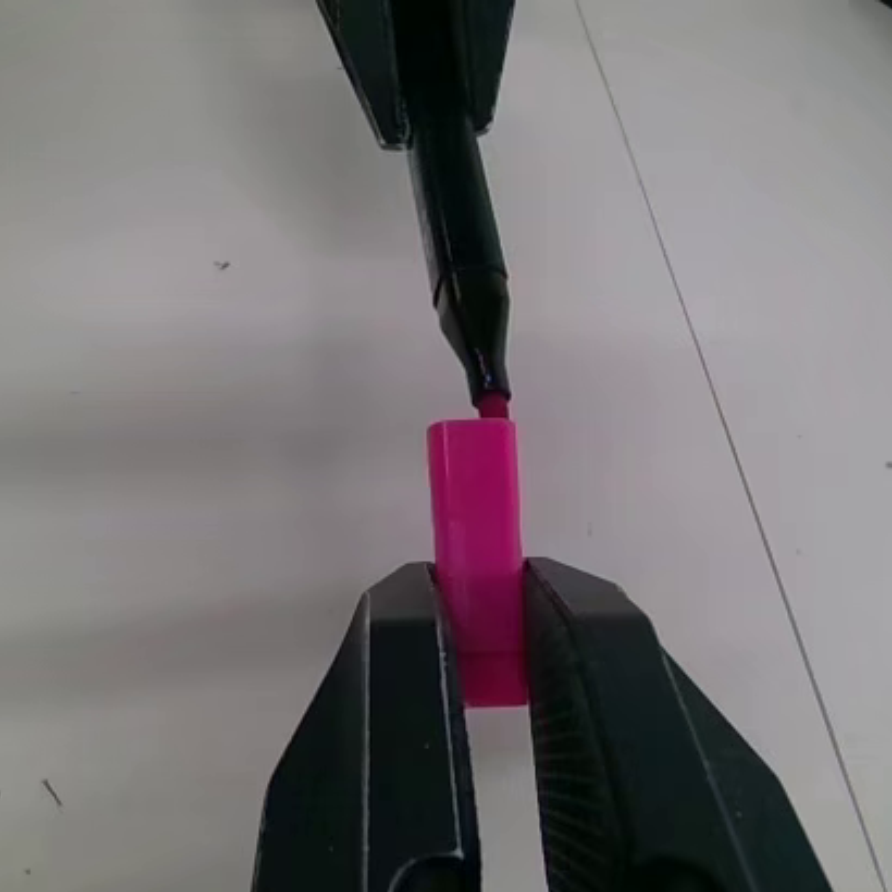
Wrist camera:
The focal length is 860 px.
### Of the cap located at column 475, row 523 and the marker located at column 451, row 220, which lies nearer to the camera?
cap

### Roughly how far is the cap located at column 475, row 523 from the marker located at column 451, row 220 in the actual scene? [cm] Just the number.
6

### how long the cap located at column 475, row 523 is? [cm] Just the number.
3

